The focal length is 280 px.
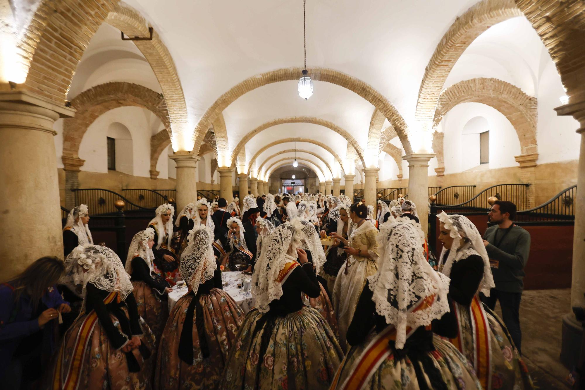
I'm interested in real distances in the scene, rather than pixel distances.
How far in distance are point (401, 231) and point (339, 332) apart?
2.28m

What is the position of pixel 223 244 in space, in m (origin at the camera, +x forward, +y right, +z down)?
(4.75, -1.18, 0.86)

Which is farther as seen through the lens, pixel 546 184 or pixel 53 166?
pixel 546 184

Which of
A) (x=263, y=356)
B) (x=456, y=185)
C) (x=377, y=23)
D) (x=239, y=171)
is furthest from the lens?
(x=239, y=171)

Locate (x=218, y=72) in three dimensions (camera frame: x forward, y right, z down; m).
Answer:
(8.24, -2.20, -3.68)

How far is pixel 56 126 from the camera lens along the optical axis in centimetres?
977

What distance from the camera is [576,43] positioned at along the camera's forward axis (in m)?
2.82

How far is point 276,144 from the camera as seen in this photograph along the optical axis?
19.5 metres

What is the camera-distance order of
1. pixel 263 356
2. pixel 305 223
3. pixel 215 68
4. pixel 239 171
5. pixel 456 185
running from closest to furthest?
pixel 263 356 → pixel 305 223 → pixel 215 68 → pixel 456 185 → pixel 239 171

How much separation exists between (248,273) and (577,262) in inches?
152

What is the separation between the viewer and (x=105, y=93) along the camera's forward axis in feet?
32.4

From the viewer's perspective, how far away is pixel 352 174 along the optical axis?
58.3 ft

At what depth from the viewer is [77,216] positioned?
13.6 feet

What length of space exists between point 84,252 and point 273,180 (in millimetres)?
37492

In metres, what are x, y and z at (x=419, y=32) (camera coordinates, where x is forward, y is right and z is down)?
(6.84, 3.16, -4.03)

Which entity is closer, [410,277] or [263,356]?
[410,277]

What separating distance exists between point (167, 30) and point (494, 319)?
8117 mm

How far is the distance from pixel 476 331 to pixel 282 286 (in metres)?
1.56

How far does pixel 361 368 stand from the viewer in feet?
5.34

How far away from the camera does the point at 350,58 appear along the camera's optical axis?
26.5 feet

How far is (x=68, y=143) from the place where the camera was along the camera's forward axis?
10.2m

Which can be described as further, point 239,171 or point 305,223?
point 239,171

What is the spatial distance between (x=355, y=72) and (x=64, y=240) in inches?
323
